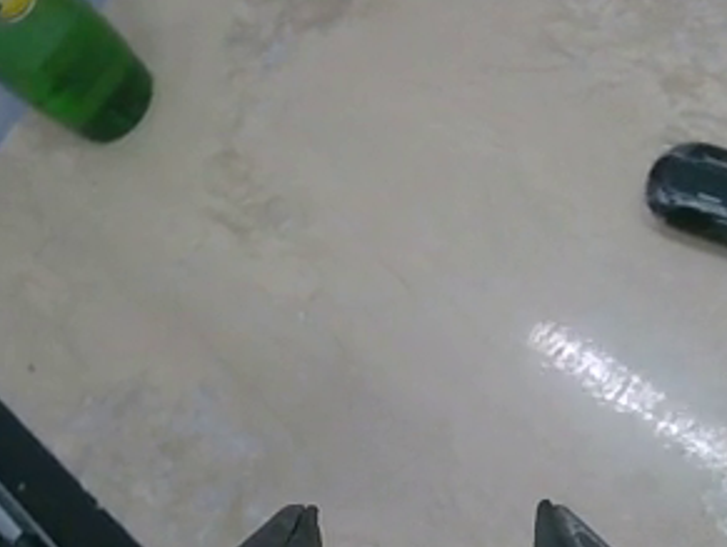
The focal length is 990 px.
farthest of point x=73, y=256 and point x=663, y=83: Point x=73, y=256
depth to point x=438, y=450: 17.4 inches
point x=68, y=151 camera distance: 25.3 inches
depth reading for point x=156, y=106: 24.5 inches
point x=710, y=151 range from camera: 16.4 inches
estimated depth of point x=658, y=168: 16.7 inches
